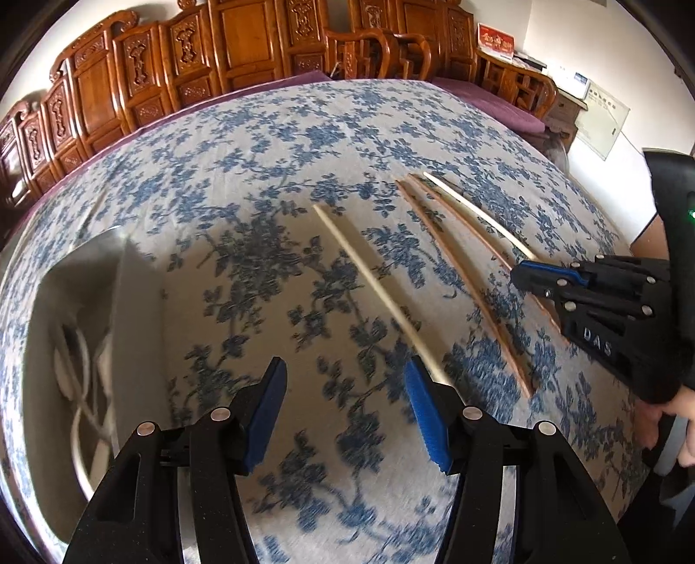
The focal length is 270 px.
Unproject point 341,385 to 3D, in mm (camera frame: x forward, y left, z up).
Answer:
(138, 3, -49)

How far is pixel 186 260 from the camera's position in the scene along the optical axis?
0.180 metres

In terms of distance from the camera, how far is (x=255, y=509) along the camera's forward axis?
100 mm

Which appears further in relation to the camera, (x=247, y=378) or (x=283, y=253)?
(x=283, y=253)

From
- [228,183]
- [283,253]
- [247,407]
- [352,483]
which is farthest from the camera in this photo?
[228,183]

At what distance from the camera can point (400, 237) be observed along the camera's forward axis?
0.193m

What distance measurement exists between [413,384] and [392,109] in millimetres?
407

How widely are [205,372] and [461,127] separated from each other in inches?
17.32

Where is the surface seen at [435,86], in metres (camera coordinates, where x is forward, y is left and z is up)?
(0.459, -0.206, 0.489)

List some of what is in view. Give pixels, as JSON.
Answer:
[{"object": "light box-like container", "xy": [87, 303]}]

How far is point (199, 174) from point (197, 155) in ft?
0.187

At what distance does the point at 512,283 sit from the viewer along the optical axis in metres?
0.175

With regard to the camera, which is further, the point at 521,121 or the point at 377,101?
the point at 521,121

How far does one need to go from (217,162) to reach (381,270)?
23.3 centimetres

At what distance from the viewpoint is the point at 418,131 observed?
11.78 inches

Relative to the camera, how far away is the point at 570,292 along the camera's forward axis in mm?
113

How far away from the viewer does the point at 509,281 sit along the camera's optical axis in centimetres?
17.6

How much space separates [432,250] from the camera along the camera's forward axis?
188 mm
